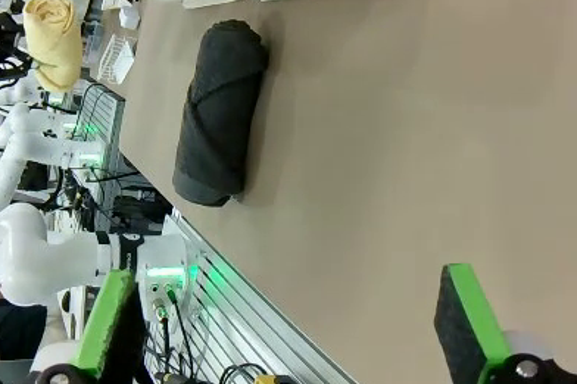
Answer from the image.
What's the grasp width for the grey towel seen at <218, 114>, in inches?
3.1in
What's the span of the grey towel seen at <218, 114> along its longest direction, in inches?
8.3in, roughly.
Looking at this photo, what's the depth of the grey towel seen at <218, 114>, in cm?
Somewhere near 57.9cm.
